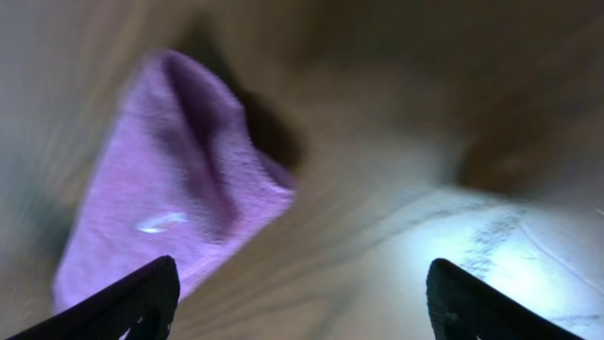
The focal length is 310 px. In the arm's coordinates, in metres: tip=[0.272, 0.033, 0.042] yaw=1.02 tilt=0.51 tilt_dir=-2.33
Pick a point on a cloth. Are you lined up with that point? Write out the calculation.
Cloth: at (190, 190)
Going straight down, the gripper lands at: (355, 213)
Gap right in the image ~ -0.068 m
Gap up in the image ~ 0.009 m
Image right, in the arm's axes = (cos(yaw), sin(yaw)) = (cos(1.02), sin(1.02)) = (0.523, 0.852)
Image up, in the arm's axes = (-sin(yaw), cos(yaw)) = (-0.852, 0.523)
Move = gap right * image right + gap up * image up = -0.068 * (0.523, 0.852) + 0.009 * (-0.852, 0.523) = (-0.043, -0.053) m
Target = tip + move = (0.272, 0.033) + (-0.043, -0.053) = (0.229, -0.020) m
Distance to move = sqrt((-0.043)**2 + (-0.053)**2) = 0.068 m
Lined up (within 0.02 m)? 0.068 >= 0.02, so no
